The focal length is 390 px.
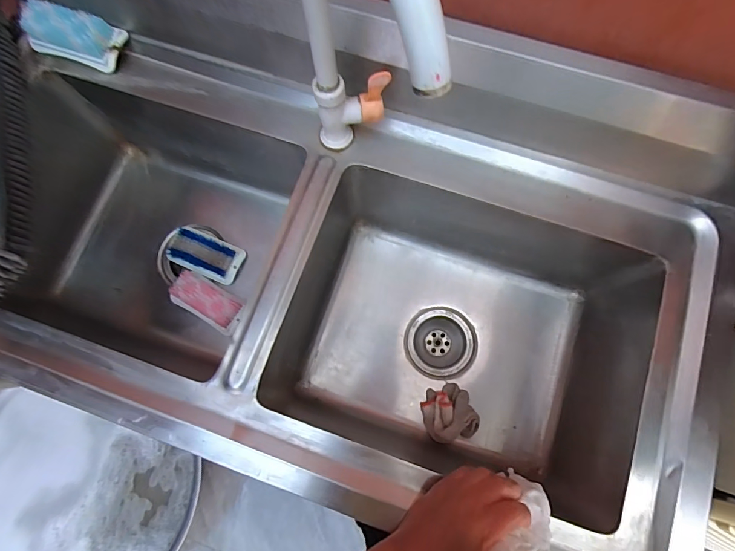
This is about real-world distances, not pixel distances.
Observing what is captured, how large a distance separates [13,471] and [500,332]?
1.404 m

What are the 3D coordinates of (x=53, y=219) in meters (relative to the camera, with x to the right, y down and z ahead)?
(-0.465, -0.082, 0.580)

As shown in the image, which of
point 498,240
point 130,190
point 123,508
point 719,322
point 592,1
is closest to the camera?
point 592,1

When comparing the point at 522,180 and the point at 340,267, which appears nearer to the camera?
the point at 522,180

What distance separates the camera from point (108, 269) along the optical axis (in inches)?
26.52

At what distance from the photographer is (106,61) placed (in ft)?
1.712

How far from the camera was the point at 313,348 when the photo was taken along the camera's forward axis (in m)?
0.619

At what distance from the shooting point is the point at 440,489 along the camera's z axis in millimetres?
365

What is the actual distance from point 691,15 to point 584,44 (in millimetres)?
82

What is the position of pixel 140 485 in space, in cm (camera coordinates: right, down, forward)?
(-60.2, 55.7, 102.8)

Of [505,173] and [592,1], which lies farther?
[505,173]

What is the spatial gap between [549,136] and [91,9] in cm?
61.4

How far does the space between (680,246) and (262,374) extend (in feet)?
1.658

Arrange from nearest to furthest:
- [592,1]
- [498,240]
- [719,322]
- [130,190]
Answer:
[592,1] < [719,322] < [498,240] < [130,190]

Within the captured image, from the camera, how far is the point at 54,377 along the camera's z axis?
43.0cm

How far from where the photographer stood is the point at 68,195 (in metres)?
0.607

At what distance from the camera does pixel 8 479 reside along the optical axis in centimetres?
110.3

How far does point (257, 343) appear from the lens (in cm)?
43.6

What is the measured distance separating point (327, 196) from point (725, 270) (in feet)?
1.532

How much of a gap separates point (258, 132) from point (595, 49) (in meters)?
0.402

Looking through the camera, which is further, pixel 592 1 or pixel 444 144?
pixel 444 144

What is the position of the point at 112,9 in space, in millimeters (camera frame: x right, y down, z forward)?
(-339, -353, 521)

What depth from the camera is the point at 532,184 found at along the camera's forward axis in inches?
18.71
